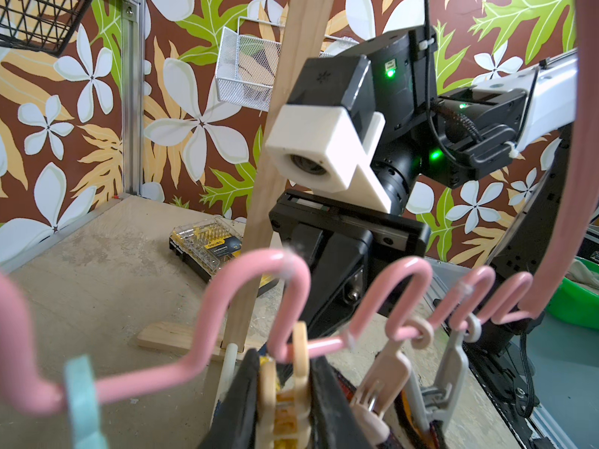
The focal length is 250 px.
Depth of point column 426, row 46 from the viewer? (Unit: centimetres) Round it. 17 cm
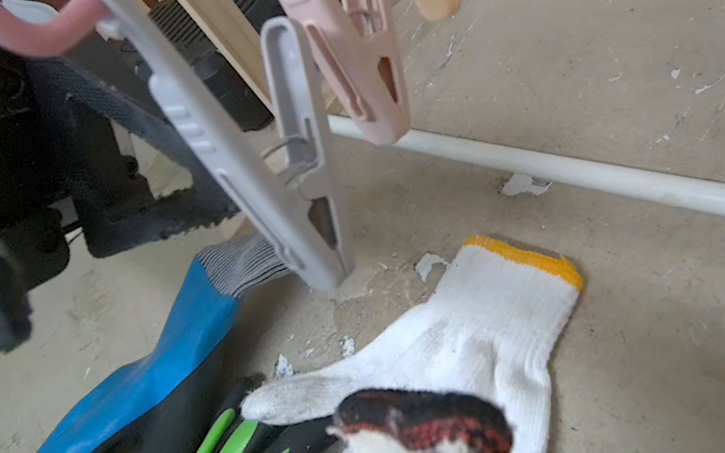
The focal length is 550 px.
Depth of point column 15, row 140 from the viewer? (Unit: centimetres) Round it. 18 cm
